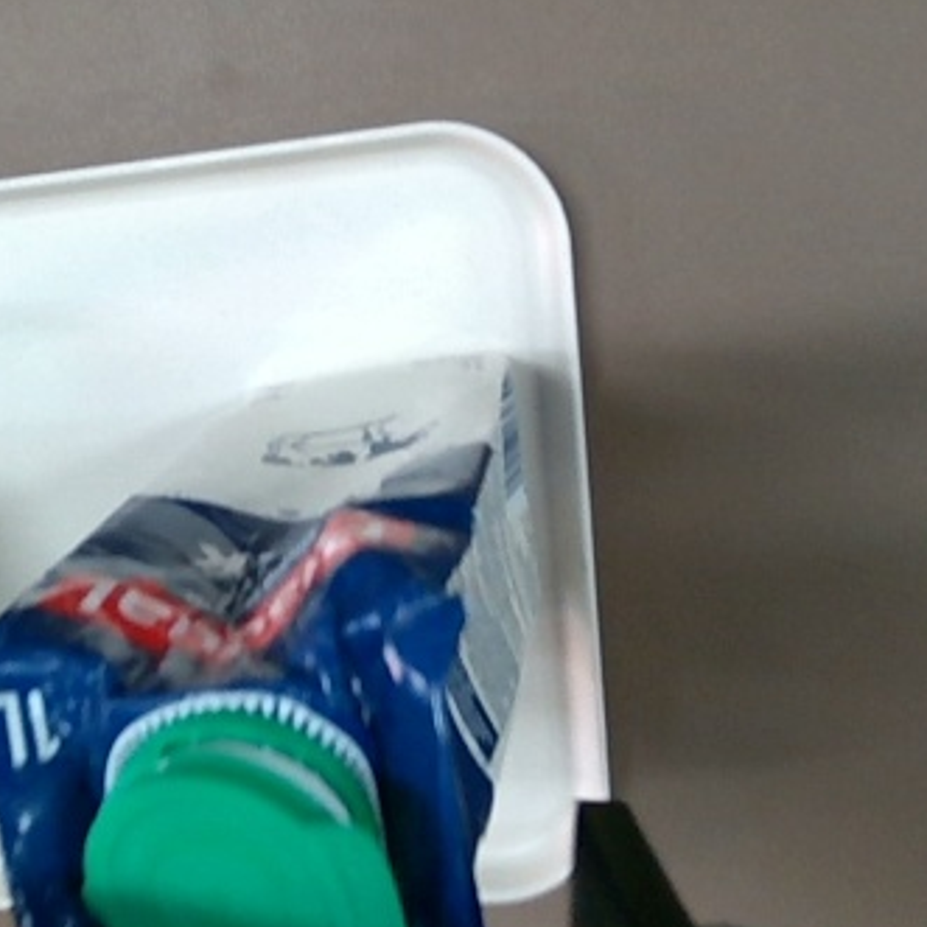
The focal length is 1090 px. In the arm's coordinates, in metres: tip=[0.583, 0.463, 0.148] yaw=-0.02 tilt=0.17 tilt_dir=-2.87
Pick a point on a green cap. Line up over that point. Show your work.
Green cap: at (239, 877)
Spot straight below the gripper: (271, 830)
Error right in the image: about 0.009 m, after correcting for the viewing angle (in raw pixels, the point is left of the landing spot)
Error up in the image: about 0.023 m, after correcting for the viewing angle (in raw pixels, the point is below the landing spot)
Image right, in the arm's axes = (cos(yaw), sin(yaw)) = (cos(-0.02), sin(-0.02)) = (1.000, -0.020)
Image up, in the arm's axes = (-sin(yaw), cos(yaw)) = (0.020, 1.000)
Move = error right * image right + error up * image up = 0.009 * (1.000, -0.020) + 0.023 * (0.020, 1.000) = (0.009, 0.023) m
Goal = tip + move = (0.583, 0.463) + (0.009, 0.023) = (0.592, 0.486) m
Length of the move = sqrt(0.009^2 + 0.023^2) = 0.025 m
Lined up before moving (within 0.02 m)? 0.025 >= 0.02, so no
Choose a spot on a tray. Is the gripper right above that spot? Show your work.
Tray: at (15, 340)
Spot straight below the gripper: (271, 830)
Error right in the image: about -0.106 m
Error up in the image: about 0.062 m
Image right, in the arm's axes = (cos(yaw), sin(yaw)) = (cos(-0.02), sin(-0.02)) = (1.000, -0.020)
Image up, in the arm's axes = (-sin(yaw), cos(yaw)) = (0.020, 1.000)
Move = error right * image right + error up * image up = -0.106 * (1.000, -0.020) + 0.062 * (0.020, 1.000) = (-0.105, 0.064) m
Goal = tip + move = (0.583, 0.463) + (-0.105, 0.064) = (0.478, 0.527) m
Length of the move = sqrt((-0.105)^2 + 0.064^2) = 0.123 m
Lined up (within 0.02 m)? 0.123 >= 0.02, so no
